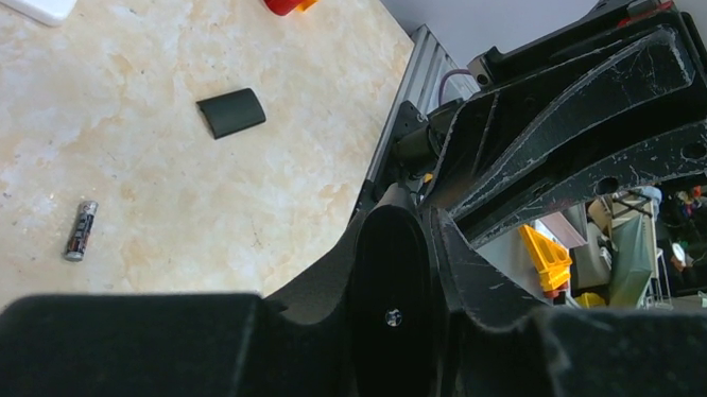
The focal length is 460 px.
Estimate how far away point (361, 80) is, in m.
0.649
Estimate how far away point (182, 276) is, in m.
0.370
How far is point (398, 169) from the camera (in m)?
0.635
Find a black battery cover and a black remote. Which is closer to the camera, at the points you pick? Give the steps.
Black battery cover: pixel (231, 111), depth ≈ 45.2 cm
Black remote: pixel (393, 317), depth ≈ 9.1 cm
Comparison: 9.1 < 45.2
Answer: black remote
